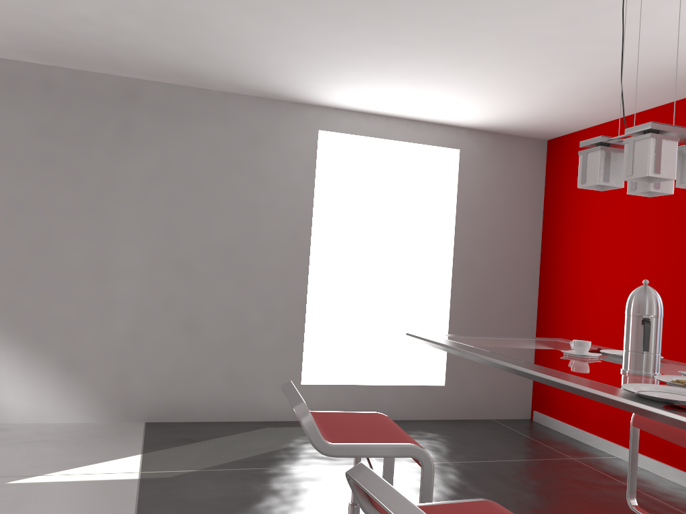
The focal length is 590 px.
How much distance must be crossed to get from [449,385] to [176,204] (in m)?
2.79

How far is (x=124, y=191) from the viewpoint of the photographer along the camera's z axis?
447 centimetres

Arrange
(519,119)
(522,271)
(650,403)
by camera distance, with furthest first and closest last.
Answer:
(522,271)
(519,119)
(650,403)

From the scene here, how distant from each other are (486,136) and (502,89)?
121 cm

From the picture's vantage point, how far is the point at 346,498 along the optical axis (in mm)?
3275

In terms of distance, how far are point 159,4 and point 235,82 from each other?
1.29 metres

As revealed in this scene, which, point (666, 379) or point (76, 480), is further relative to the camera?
point (76, 480)

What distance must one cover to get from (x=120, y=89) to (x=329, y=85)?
158 centimetres

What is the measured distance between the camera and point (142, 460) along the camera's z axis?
3668 mm

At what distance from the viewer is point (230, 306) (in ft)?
15.4

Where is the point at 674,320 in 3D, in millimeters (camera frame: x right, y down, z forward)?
(2259, 431, 4044)

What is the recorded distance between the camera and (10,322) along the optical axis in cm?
425

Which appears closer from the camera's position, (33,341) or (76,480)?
(76,480)

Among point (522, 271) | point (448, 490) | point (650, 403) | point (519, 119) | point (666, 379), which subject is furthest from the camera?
point (522, 271)

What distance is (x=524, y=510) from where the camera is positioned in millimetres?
3266

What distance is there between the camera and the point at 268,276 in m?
4.79

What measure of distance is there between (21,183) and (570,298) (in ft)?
14.5

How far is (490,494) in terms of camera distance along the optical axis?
3.49 metres

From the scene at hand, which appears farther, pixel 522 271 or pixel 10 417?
pixel 522 271

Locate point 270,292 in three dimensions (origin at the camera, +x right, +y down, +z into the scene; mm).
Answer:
(-581, 289, 4792)

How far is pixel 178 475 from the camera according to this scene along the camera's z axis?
11.3ft

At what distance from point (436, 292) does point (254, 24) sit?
3.06m

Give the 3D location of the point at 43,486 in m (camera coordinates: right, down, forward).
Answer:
(-1.59, 1.22, 3.16)
